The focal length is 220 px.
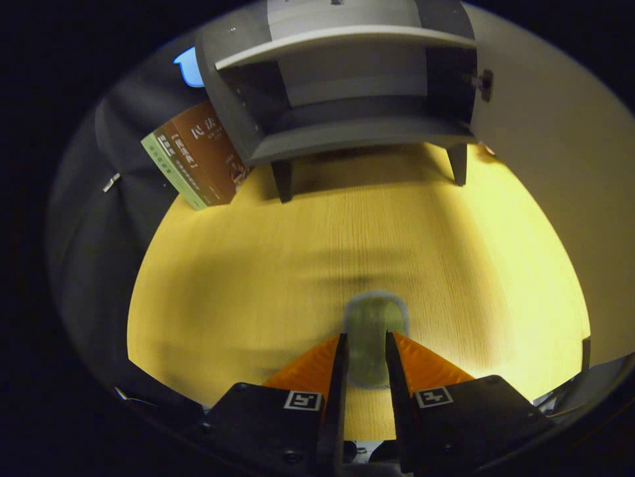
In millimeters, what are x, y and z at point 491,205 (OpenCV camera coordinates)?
(294, -72, 284)

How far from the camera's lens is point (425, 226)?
0.290 meters

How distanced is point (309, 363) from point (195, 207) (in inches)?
19.96

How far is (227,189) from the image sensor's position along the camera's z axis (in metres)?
0.462

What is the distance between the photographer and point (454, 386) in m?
0.055

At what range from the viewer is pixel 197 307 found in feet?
0.983

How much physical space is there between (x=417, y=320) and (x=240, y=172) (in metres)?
0.516

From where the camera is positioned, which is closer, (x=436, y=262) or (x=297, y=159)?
(x=436, y=262)

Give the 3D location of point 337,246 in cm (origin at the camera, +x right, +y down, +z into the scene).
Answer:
(2.7, 1.2, 30.8)

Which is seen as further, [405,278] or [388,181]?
[388,181]

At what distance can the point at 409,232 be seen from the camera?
0.291 m

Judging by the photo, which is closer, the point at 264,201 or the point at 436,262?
the point at 436,262

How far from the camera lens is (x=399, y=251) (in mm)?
274

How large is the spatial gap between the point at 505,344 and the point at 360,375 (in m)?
0.170

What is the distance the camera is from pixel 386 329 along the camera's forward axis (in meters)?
0.205

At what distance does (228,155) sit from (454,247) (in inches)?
19.45

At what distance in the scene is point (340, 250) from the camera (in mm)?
301

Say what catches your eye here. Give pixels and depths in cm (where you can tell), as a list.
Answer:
- wooden table (266, 278): 30.1 cm
- grey cabinet (345, 99)
- book (200, 159): 35.6 cm
